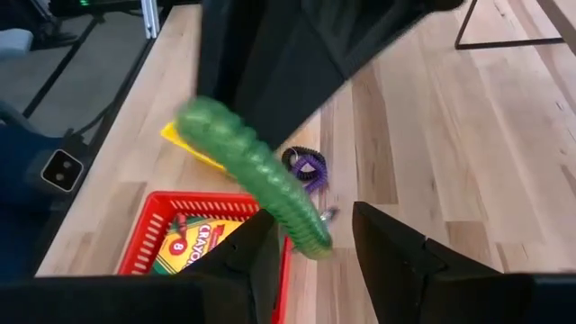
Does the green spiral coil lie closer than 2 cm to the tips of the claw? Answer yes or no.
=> No.
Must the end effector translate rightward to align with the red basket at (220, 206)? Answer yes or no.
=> No.
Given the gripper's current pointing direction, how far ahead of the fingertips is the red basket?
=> 16.9 cm.
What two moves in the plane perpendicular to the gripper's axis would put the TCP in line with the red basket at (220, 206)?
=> Left: 8.6 cm; down: 9.2 cm.
